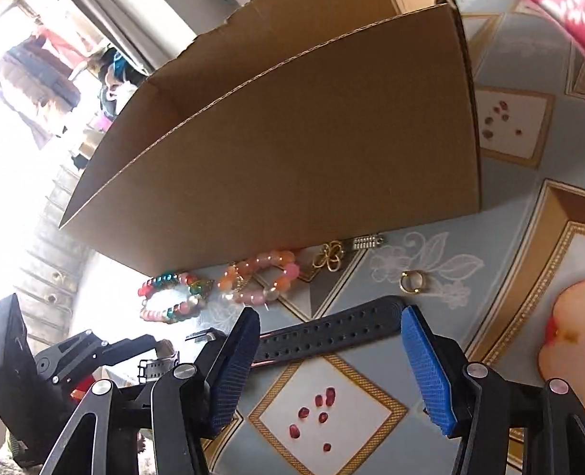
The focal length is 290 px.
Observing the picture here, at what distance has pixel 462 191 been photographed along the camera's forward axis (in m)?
0.13

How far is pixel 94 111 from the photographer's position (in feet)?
4.58

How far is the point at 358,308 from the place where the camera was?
160mm

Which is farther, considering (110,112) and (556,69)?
(110,112)

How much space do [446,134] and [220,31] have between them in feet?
0.91

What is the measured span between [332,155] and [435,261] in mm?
82

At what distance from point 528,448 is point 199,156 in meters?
0.17

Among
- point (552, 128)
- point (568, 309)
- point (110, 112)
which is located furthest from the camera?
point (110, 112)

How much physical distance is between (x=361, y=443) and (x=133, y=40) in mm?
2023

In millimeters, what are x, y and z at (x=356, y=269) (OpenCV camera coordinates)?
(39, 19, 175)

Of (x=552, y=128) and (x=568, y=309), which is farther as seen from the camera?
(x=552, y=128)

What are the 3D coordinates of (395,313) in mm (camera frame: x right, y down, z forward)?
(54, 41, 147)

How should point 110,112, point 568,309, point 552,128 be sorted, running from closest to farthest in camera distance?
point 568,309 → point 552,128 → point 110,112

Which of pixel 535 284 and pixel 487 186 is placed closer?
pixel 535 284

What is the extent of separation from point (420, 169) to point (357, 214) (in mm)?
48

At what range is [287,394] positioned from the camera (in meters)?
0.16

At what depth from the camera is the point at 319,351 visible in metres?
0.16

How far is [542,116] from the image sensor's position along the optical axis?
140mm

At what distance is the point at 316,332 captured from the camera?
0.17 metres

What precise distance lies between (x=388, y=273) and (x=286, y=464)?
0.13 metres

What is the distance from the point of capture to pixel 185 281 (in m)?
0.25

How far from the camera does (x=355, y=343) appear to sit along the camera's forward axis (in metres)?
0.15

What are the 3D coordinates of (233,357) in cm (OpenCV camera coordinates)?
(-2.0, 3.8, 8.7)
